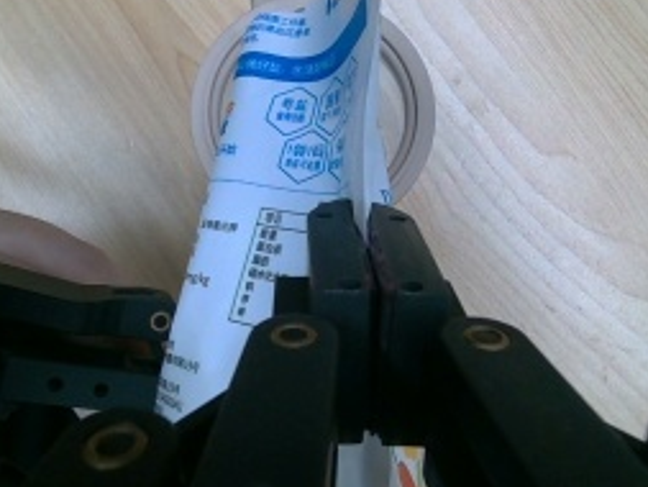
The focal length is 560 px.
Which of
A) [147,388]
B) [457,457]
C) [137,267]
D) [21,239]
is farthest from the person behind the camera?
[137,267]

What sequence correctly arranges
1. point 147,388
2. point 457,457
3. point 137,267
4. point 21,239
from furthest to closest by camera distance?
point 137,267 → point 21,239 → point 147,388 → point 457,457

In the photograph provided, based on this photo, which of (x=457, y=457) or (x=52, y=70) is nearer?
(x=457, y=457)

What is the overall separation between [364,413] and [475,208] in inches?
8.12

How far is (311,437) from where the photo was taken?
55 millimetres

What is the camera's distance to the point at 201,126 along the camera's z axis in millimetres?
176

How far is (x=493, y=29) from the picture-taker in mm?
276

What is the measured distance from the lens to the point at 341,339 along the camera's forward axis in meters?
0.080

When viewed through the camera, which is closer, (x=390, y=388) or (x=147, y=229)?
(x=390, y=388)

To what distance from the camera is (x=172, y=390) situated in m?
0.106

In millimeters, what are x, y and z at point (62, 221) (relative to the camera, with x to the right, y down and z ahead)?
(-126, -11, 265)

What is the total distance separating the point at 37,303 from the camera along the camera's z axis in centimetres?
12.0

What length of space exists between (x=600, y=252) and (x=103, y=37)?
10.45 inches

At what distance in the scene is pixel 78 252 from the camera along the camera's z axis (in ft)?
0.555

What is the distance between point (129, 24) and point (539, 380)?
0.267 meters

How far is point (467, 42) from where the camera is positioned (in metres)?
0.275

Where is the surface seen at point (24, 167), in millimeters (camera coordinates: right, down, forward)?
(-146, -37, 264)

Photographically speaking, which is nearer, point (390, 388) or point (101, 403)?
point (390, 388)

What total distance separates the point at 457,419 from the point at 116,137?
0.792 feet

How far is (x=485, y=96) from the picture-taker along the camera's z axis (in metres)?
0.275

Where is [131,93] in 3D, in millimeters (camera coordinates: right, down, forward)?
(-94, -73, 267)

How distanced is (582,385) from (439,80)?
0.163 m

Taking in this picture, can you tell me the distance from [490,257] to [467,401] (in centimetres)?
21.7
